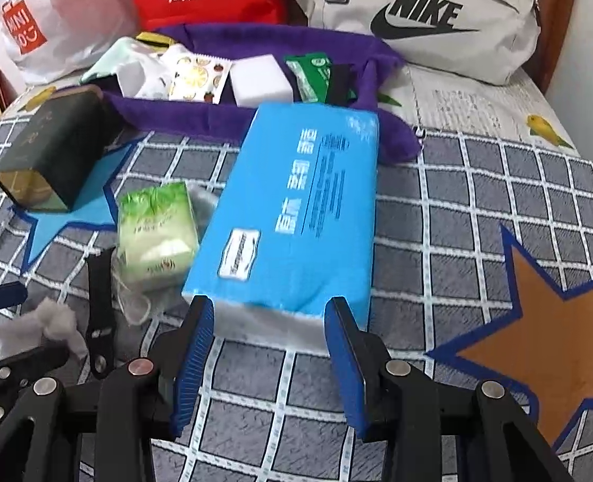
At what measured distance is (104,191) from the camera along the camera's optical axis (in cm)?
25.5

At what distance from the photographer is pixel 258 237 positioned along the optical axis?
157 mm

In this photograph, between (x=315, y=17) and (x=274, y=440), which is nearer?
(x=274, y=440)

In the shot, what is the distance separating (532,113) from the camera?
32.6 cm

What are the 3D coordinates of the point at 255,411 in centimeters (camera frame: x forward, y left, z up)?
(16.3, 2.1, -9.5)

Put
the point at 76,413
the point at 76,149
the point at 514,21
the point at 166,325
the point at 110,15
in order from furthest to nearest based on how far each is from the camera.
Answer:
the point at 110,15
the point at 514,21
the point at 76,149
the point at 166,325
the point at 76,413

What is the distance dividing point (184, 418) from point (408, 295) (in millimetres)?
162

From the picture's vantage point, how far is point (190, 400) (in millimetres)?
79

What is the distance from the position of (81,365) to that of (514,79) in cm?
60.8

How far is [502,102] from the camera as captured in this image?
13.00 inches

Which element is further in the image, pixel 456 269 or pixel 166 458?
pixel 456 269

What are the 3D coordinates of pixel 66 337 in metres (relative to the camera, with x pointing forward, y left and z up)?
(0.173, 0.152, -0.068)

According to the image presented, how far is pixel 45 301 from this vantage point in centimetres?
17.6

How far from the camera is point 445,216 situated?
23.1 centimetres

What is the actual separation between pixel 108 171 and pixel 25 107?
12.76 inches

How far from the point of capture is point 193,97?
0.297 meters

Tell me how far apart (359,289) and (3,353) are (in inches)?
10.02

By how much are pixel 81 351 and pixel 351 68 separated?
14.67 inches

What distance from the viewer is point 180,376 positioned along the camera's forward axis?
0.076 m

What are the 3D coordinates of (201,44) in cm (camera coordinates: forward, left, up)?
(39.4, 13.2, 28.0)

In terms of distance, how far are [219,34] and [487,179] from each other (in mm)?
386

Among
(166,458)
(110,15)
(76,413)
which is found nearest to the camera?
(76,413)
